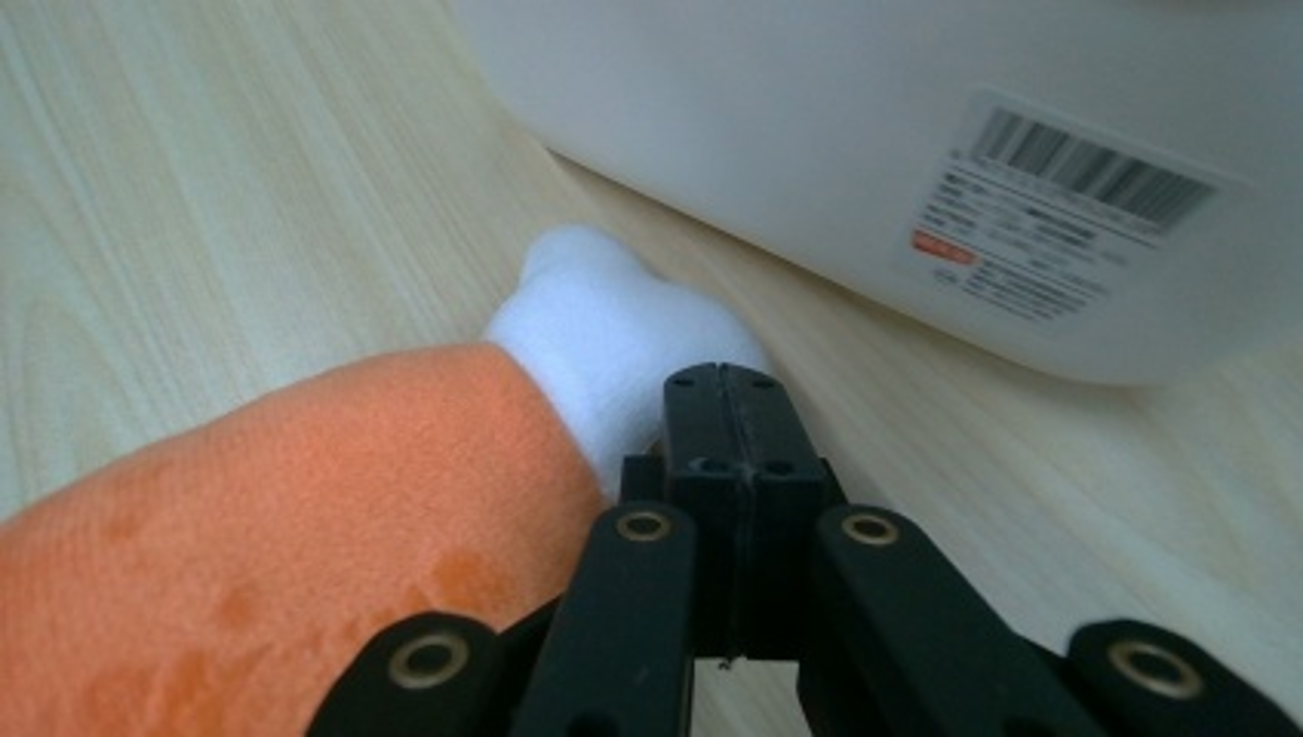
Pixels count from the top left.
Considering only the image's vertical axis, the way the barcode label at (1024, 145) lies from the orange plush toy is up.
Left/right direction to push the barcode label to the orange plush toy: left.
